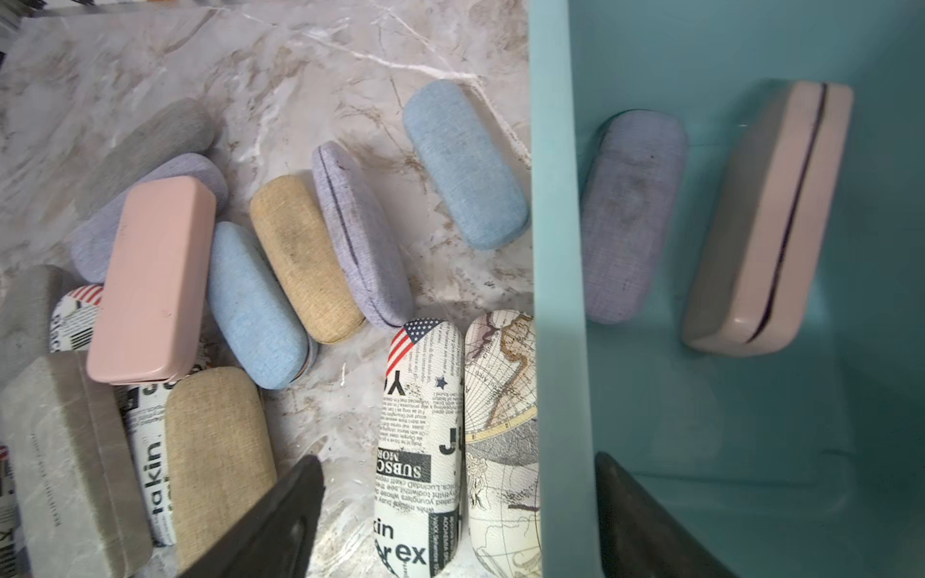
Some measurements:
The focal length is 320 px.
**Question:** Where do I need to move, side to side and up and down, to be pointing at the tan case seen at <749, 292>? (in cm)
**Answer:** Right by 15.9 cm, then up by 0.7 cm.

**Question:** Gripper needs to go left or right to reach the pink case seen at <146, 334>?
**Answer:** Left.

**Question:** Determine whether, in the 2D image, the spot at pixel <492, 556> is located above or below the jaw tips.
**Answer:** Below.

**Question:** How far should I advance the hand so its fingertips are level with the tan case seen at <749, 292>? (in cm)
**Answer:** 9.6 cm.

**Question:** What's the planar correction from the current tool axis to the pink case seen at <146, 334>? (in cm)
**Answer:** Left by 23.8 cm, then down by 5.2 cm.

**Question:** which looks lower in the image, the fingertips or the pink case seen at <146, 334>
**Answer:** The fingertips.

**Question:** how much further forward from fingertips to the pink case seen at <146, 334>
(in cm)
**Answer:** 14.1 cm.

